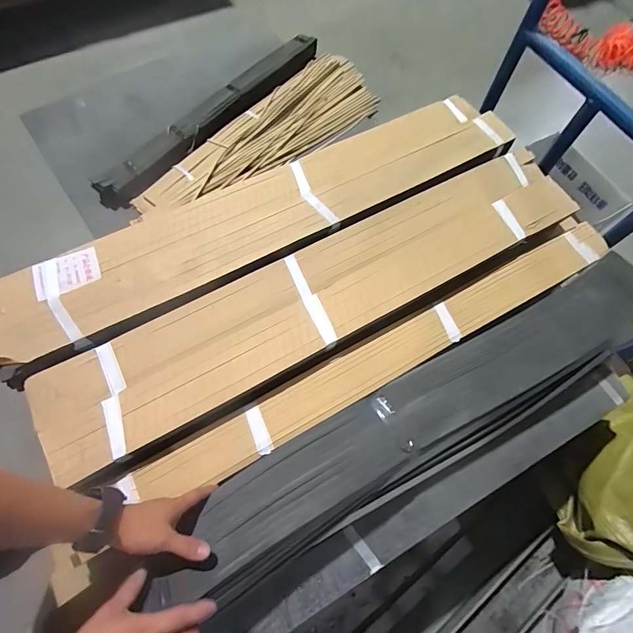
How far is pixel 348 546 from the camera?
22.73 inches

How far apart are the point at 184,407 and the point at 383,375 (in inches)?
12.36

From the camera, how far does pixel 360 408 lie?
0.576 m

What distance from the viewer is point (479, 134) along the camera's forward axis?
2.618ft

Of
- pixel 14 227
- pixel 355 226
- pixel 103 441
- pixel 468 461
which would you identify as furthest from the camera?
pixel 14 227

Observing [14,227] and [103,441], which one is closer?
[103,441]

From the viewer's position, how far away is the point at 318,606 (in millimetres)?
546

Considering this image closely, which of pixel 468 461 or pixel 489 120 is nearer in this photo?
pixel 468 461

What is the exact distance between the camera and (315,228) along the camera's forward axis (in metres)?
0.688

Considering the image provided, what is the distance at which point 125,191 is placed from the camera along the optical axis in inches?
46.39

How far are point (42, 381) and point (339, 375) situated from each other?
0.448 meters

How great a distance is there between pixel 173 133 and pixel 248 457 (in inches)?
46.01

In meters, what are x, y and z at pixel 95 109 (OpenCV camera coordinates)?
(-0.813, -0.764, 1.390)

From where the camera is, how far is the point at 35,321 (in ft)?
1.944

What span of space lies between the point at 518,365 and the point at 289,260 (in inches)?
16.30

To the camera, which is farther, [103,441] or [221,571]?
[103,441]

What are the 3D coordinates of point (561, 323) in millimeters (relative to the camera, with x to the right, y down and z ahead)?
(406, 11, 624)

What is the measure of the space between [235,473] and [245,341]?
0.635 ft

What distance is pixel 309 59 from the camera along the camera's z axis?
57.43 inches

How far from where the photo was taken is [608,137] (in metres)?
1.038

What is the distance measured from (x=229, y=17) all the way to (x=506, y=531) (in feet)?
6.788

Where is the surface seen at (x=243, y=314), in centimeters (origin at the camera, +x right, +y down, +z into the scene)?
(-12.2, -0.4, 62.9)

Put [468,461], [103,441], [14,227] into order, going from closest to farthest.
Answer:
1. [103,441]
2. [468,461]
3. [14,227]
